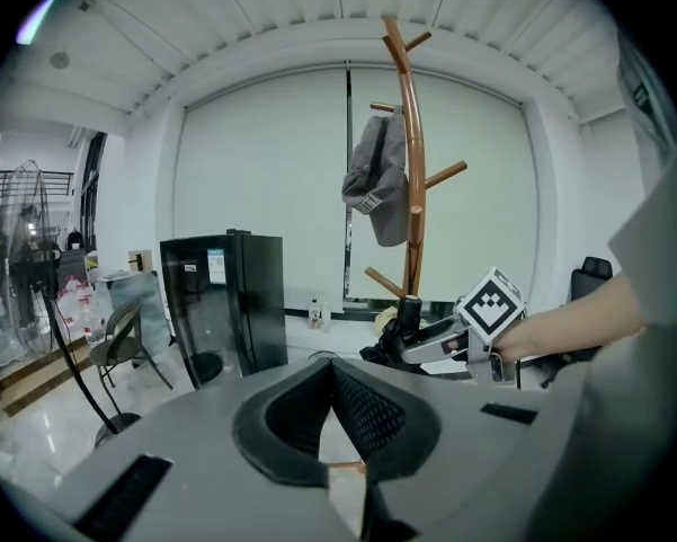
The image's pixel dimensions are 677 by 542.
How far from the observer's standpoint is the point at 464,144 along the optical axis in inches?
37.86

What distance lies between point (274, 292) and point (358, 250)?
2.223 feet

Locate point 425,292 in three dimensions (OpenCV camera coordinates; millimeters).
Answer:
(658, 160, 1209)

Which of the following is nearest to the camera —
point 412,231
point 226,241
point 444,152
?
point 412,231

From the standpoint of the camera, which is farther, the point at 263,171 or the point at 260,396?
the point at 263,171

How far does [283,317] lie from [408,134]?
90.4 centimetres

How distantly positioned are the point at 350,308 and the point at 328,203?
32.82 inches

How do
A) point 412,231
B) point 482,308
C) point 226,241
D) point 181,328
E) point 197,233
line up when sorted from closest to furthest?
point 482,308
point 412,231
point 226,241
point 181,328
point 197,233

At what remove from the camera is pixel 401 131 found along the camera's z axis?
0.880 feet

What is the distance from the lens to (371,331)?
4.001ft

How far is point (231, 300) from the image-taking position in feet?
1.58

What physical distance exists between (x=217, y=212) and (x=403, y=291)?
1.54m

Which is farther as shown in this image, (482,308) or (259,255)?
(259,255)

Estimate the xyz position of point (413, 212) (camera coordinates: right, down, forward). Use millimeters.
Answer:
(105, -82, 221)

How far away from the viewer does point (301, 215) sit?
116.9 cm

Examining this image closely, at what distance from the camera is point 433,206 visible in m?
1.08

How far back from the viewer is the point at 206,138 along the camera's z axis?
1.10 m

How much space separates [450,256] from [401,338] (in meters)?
1.14

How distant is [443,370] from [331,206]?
122.9 centimetres

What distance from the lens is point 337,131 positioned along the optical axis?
3.423 ft

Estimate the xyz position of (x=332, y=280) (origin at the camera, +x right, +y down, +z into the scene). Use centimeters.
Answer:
(-4.1, 6.6, 124.3)

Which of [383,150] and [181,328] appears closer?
[383,150]

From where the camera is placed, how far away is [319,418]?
3.42 inches
